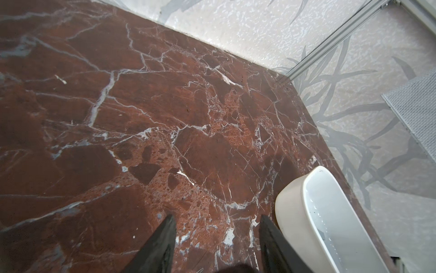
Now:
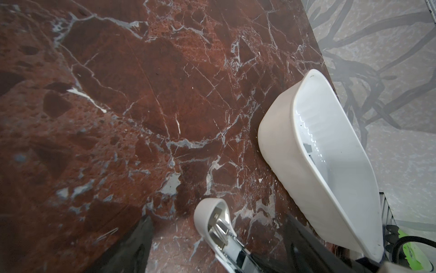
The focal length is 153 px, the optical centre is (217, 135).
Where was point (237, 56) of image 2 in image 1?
[259, 138]
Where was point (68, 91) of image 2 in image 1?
[177, 172]
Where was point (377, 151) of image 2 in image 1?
[382, 211]
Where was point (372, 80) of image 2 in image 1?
[361, 148]
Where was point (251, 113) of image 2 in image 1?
[272, 180]
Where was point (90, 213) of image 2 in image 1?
[189, 255]
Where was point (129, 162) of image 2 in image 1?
[206, 219]
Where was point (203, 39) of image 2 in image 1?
[238, 129]
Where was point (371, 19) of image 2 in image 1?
[350, 104]
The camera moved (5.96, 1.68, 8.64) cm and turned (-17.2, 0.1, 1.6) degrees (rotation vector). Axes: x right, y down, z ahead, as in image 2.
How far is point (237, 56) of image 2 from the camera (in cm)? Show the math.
Match in image 1: (259, 138)
Lens distortion: small, but non-square pixels can throw off triangulation
Depth ≈ 23.5 cm
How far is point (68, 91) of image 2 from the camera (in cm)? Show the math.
Match in image 1: (177, 172)
Lens distortion: small
With the camera's turn undone = (177, 172) rotated by (17.2, -0.1, -1.6) degrees = (178, 126)
Shift in x = 178 − 68 = 110 px
Pixels from centre = 178 − 217 = -39 px
Depth = (focal length × move right − pixels from centre × move ahead) ÷ shift = (153 × 5.96 − (-39) × 8.64) ÷ 110 = (911.88 − (-336.96)) ÷ 110 = 1248.84 ÷ 110 = 11.4 cm
